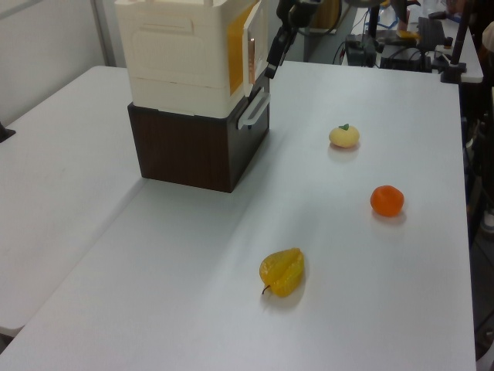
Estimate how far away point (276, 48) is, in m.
0.94
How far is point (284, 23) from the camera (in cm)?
93.0
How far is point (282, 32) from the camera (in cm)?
94.2
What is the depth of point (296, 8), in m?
0.91
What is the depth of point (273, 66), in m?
0.99
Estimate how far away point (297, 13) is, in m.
0.91
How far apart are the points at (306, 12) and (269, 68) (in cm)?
13.7
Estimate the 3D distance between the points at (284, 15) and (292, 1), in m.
0.03
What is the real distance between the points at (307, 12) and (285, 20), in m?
0.05
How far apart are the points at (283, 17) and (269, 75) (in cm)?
12.6
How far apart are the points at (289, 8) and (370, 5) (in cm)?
17.3
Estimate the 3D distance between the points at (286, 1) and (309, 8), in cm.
4.7
